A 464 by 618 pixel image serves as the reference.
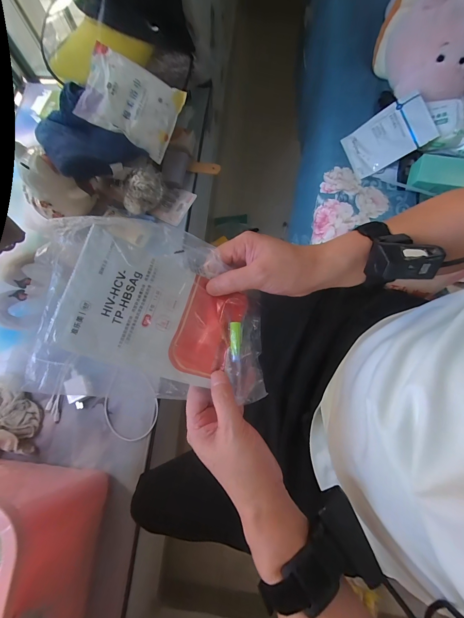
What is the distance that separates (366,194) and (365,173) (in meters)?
0.052

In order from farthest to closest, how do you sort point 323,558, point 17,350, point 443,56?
1. point 17,350
2. point 443,56
3. point 323,558

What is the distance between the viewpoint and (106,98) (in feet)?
2.068

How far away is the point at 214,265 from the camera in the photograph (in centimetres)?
29.3

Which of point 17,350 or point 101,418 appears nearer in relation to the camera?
point 101,418

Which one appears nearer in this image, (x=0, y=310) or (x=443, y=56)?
(x=443, y=56)

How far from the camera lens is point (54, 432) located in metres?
0.616

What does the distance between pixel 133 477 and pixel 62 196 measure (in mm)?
660

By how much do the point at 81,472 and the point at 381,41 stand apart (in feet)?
3.590

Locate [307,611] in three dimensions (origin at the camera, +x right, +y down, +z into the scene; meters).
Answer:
(0.058, 0.229, 0.215)

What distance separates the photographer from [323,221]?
24.26 inches

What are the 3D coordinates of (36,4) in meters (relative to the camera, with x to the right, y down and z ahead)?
(-0.540, -0.844, 0.786)

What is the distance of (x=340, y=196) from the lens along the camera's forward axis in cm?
61.8

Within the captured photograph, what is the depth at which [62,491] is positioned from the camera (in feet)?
1.540

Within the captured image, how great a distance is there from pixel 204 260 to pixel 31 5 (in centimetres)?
107.0

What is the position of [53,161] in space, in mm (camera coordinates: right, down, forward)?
(-393, -324, 625)

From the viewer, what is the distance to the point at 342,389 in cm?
34.1

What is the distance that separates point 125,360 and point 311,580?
0.231 meters

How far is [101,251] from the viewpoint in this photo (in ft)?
0.806

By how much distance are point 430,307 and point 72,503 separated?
596 millimetres

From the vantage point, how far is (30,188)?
2.189 feet

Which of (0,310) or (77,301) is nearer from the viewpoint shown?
(77,301)

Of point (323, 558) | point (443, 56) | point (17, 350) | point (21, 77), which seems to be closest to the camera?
point (323, 558)
